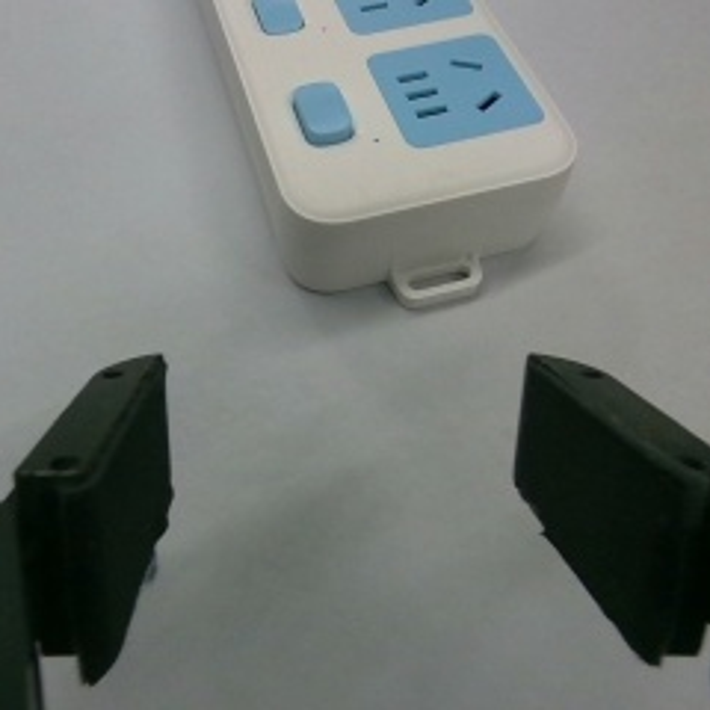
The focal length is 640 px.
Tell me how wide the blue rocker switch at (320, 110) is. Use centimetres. Approx. 1.2 centimetres.
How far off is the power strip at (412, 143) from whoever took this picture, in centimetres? Approx. 14.7 centimetres.
